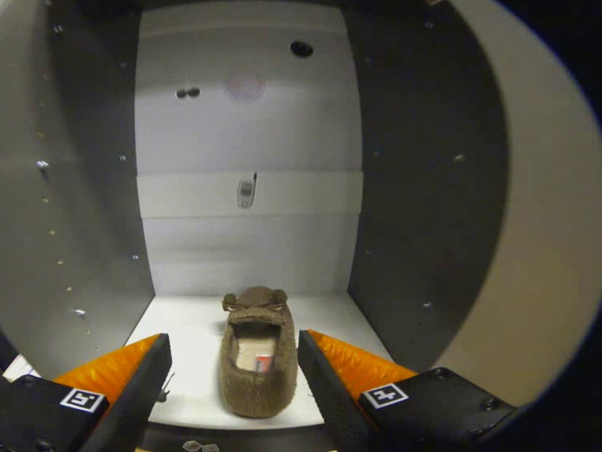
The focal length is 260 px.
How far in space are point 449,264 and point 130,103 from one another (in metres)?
0.450

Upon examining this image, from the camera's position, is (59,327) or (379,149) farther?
(379,149)

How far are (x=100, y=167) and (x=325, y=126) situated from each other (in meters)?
0.308

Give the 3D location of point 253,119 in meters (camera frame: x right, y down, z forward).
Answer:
(-0.061, -0.175, 0.345)

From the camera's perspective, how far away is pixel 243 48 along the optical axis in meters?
0.308

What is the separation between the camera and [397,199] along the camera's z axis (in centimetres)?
30.4

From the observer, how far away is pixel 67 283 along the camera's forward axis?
0.158 metres

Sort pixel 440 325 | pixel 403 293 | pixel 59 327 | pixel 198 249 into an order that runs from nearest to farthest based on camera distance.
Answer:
pixel 59 327, pixel 440 325, pixel 403 293, pixel 198 249

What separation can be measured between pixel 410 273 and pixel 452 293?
0.076 m

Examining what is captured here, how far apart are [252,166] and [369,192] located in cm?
17.4

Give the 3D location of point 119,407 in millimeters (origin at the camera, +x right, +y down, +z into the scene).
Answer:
(-58, 77, 56)

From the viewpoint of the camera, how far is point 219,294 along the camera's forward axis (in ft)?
1.369

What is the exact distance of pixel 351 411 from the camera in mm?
73

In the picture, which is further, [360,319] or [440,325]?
[360,319]

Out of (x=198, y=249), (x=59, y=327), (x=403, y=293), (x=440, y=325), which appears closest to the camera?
(x=59, y=327)

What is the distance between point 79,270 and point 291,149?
0.321 metres

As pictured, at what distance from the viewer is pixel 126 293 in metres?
0.279

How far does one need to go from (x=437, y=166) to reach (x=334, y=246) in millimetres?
239

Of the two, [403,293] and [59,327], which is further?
[403,293]

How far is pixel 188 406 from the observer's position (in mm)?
183

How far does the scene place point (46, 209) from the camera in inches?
5.35

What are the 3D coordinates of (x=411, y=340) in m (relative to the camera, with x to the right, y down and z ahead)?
(0.131, 0.139, 0.251)

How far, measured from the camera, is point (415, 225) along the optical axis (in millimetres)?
269
